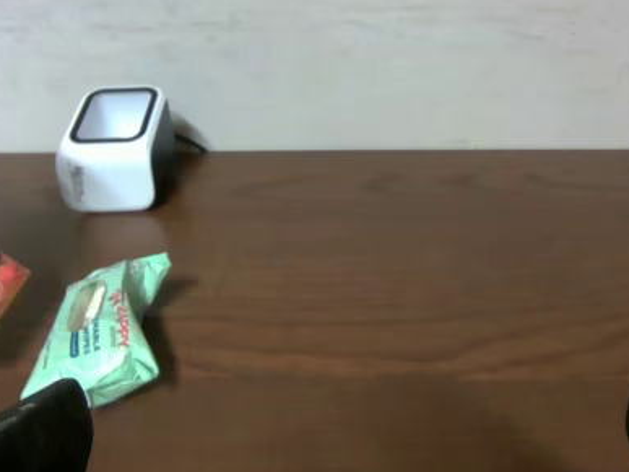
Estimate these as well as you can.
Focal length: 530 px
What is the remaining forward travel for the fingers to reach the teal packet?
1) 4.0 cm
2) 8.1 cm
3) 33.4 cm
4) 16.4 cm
4)
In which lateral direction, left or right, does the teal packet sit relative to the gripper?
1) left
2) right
1)
